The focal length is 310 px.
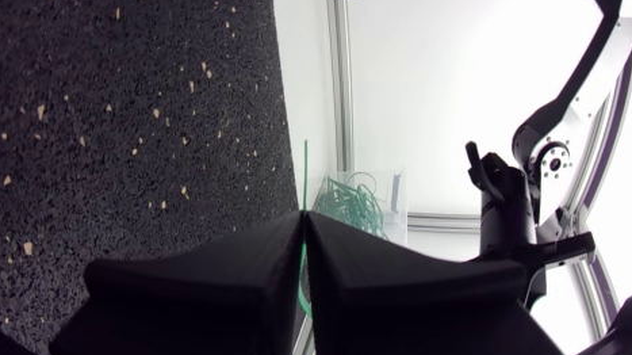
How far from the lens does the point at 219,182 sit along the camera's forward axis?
238 mm

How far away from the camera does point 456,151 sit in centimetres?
75.5

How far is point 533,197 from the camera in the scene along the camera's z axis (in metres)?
0.27

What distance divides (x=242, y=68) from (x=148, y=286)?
9.63 inches

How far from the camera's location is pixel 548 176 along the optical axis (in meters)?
0.24

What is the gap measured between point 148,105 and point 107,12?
58 millimetres

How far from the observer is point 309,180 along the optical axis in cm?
55.3

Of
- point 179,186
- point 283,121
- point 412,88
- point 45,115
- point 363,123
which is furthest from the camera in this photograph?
point 363,123

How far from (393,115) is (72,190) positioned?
0.72 metres

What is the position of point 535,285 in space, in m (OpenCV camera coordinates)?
(0.176, 0.094, 0.192)

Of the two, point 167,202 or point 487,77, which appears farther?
point 487,77

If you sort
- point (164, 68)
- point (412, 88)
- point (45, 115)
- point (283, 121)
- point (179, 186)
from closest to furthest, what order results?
point (45, 115)
point (164, 68)
point (179, 186)
point (283, 121)
point (412, 88)

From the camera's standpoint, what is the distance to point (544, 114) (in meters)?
0.26

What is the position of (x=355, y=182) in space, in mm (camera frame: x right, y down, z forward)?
(82, 11, 641)

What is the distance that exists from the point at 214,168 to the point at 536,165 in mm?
292

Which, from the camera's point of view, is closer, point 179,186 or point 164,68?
point 164,68

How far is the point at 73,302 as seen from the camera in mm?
105

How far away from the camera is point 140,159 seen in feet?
0.49

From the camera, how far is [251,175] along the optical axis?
0.956ft

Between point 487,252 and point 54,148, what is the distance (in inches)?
11.68

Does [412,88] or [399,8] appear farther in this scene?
[412,88]

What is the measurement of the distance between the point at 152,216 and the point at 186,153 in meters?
0.05

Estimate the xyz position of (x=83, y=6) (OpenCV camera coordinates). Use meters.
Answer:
(-0.106, -0.073, 0.092)
